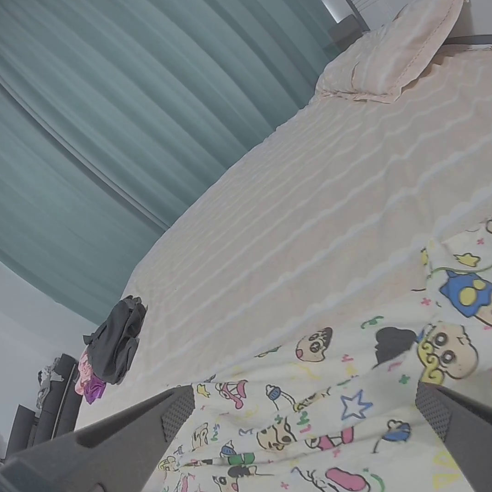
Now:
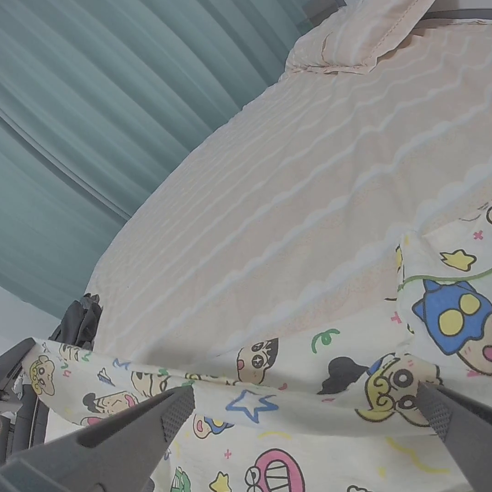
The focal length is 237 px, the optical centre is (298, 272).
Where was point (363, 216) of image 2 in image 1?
[394, 229]
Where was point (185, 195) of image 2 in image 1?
[229, 208]
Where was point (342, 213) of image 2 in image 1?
[377, 226]
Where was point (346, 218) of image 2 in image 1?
[380, 230]
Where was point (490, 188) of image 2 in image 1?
[490, 205]
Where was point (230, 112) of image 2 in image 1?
[264, 131]
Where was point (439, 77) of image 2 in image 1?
[456, 109]
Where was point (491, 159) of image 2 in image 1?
out of view
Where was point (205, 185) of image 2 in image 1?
[249, 200]
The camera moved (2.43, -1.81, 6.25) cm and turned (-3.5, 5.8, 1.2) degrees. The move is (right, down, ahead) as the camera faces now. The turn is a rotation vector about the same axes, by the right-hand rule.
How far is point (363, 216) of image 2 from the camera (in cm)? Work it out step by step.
In image 1: (394, 229)
Lens distortion: small
Without the rotation = (394, 229) rotated by (3.5, -5.8, -1.2) degrees = (367, 214)
Shift in x = 367 - 363 = 4 px, too small to triangulate
Estimated depth ≈ 20.0 cm
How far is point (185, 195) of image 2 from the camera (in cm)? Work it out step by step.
In image 1: (229, 208)
Lens distortion: too large to triangulate
Estimated depth ≈ 60.9 cm
